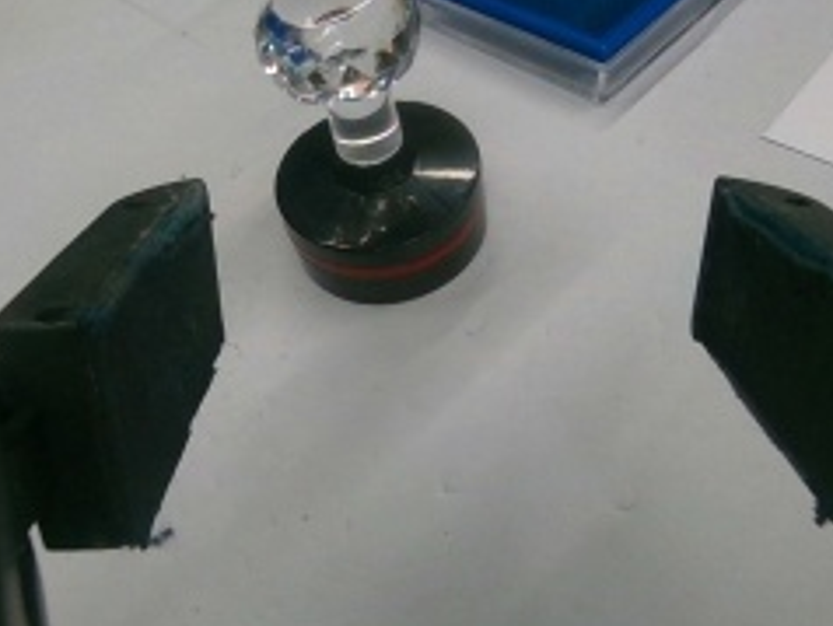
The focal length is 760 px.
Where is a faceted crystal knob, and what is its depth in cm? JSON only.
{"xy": [341, 19], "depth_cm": 15.2}
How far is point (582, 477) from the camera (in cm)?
16.0
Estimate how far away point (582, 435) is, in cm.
16.6
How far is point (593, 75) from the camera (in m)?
0.22
